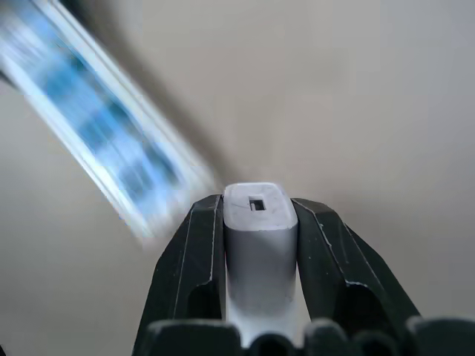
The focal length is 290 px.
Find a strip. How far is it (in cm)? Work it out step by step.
Position in the image: (97, 126)
Opposite edges: (60, 138), (128, 79)
Size in pixels = sqrt((128 - 60)^2 + (138 - 79)^2) = 90 px
True size ≈ 5.5 cm
Distance from the camera = focal length * true size / size in pixels = 290 * 5.5 / 90 = 17.7 cm
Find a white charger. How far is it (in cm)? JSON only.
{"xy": [257, 245], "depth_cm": 8.3}
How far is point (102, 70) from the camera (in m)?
0.176
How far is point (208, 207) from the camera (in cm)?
8.7
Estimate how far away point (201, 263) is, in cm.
6.4
